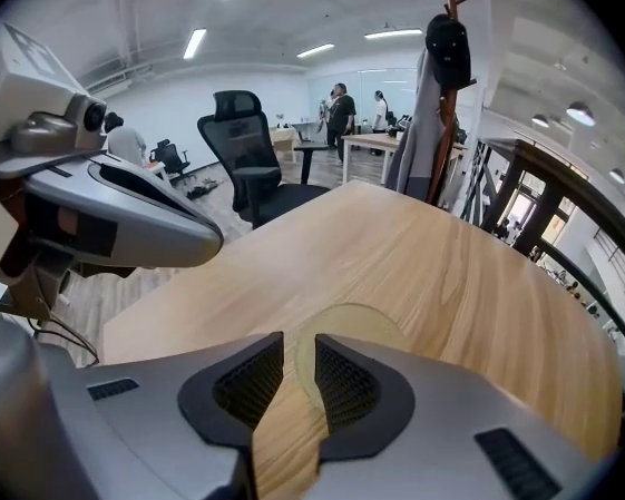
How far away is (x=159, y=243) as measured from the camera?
0.205 feet

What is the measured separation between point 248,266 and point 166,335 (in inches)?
6.98

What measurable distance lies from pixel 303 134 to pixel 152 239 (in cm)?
584.9

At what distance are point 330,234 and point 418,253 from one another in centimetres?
17.7

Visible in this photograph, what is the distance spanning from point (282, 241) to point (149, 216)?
277 mm

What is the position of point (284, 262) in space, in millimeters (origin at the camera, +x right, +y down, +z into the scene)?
(-49, 22, 291)

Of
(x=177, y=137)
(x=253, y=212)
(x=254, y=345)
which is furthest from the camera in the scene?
(x=177, y=137)

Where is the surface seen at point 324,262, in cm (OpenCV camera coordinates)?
(2.1, 2.1, 28.8)

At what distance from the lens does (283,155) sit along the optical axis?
11.340ft

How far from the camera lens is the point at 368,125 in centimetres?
390.7

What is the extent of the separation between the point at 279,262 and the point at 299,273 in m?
0.045

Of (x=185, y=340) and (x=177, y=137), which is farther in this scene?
(x=177, y=137)

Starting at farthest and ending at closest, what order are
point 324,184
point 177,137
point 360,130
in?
point 360,130 > point 177,137 > point 324,184

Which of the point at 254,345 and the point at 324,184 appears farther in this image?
the point at 324,184

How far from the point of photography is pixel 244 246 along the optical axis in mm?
325

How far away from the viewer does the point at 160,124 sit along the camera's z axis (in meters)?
2.443

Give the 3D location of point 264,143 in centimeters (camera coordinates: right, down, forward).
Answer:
(-30.5, -71.3, 97.1)

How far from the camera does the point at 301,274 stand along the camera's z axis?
0.885 ft

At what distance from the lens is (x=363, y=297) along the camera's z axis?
23.4 cm

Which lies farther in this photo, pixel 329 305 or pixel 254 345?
pixel 329 305

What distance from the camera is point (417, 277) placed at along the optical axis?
10.07 inches

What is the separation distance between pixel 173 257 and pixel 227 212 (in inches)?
85.29

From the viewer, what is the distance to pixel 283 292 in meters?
0.245
